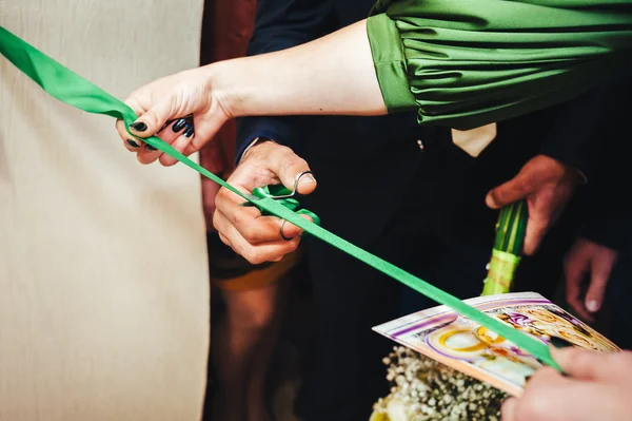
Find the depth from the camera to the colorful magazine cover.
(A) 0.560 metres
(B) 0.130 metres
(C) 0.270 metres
A
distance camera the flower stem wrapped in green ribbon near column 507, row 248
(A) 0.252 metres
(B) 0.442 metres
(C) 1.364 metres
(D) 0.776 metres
D
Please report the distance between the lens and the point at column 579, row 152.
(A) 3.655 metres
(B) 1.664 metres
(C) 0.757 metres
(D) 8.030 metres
C
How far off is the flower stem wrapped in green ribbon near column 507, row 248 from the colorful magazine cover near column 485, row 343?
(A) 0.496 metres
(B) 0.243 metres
B
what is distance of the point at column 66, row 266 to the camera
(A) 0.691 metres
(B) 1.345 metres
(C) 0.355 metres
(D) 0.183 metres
A
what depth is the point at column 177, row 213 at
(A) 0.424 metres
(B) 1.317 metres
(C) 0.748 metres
C
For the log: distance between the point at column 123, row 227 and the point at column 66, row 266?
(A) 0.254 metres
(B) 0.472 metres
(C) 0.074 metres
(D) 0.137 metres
C
